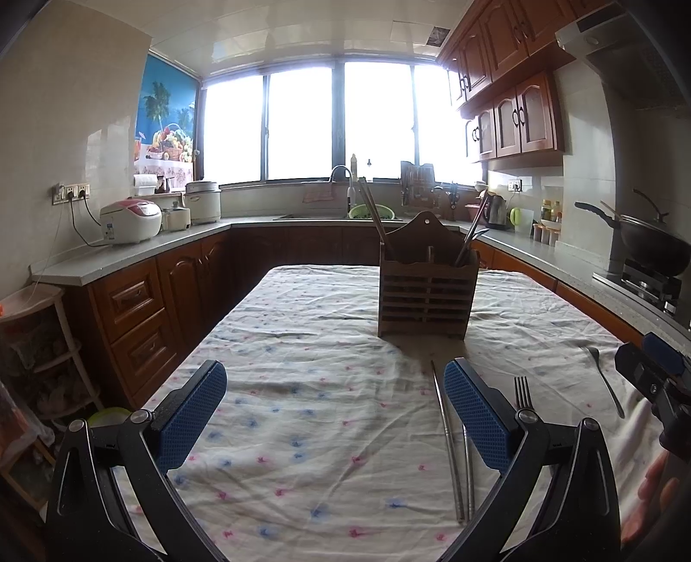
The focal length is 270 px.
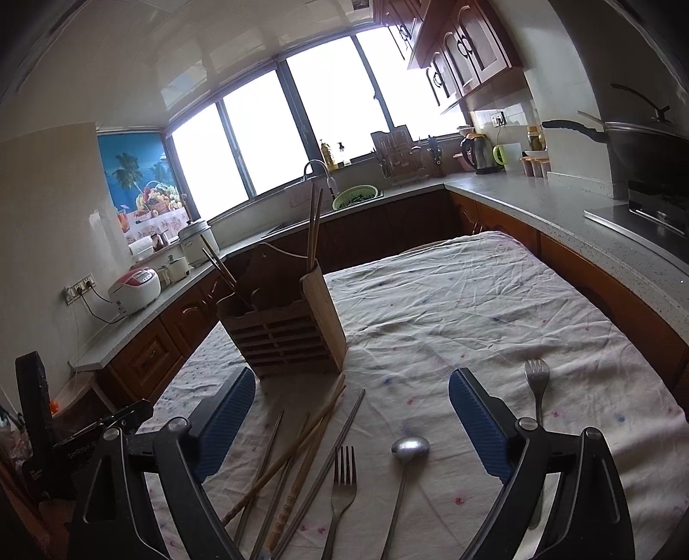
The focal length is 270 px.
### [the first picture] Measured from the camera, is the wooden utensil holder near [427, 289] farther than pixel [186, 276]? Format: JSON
{"value": false}

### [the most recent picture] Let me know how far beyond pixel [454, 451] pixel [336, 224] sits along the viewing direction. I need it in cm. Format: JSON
{"value_cm": 127.4}

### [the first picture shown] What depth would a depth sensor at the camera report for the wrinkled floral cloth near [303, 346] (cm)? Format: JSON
{"value_cm": 36.9}

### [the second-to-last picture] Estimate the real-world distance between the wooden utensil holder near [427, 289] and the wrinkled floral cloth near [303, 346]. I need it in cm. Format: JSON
{"value_cm": 19.5}

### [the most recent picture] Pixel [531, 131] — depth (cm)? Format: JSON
{"value_cm": 88.8}

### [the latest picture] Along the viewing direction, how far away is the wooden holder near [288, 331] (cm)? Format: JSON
{"value_cm": 33.1}

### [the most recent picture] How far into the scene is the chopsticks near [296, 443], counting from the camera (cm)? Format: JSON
{"value_cm": 25.7}

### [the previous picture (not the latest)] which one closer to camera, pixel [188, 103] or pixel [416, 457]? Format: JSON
{"value": "pixel [416, 457]"}

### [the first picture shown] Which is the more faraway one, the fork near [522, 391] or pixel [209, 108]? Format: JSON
{"value": "pixel [209, 108]"}

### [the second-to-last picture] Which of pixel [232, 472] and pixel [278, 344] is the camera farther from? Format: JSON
{"value": "pixel [278, 344]"}

